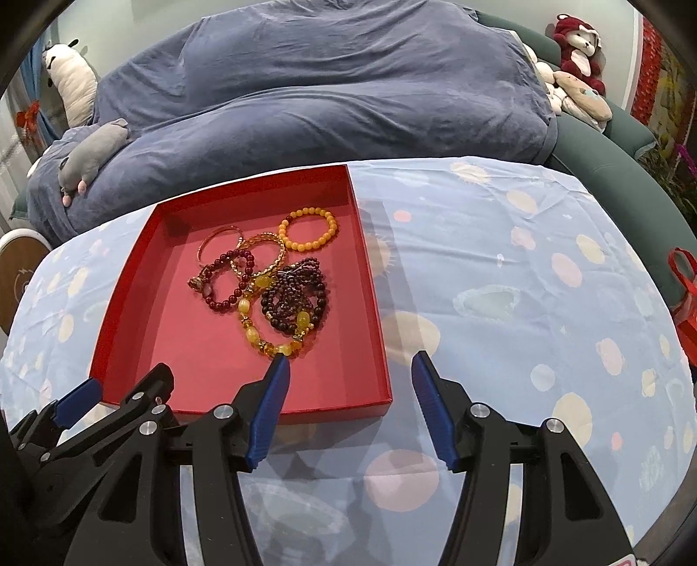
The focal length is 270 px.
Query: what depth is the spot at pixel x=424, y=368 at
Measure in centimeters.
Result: 10.3 centimeters
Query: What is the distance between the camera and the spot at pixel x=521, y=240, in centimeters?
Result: 25.7 centimeters
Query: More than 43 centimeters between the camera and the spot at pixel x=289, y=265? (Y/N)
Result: N
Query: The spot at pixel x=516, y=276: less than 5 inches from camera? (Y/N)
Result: N
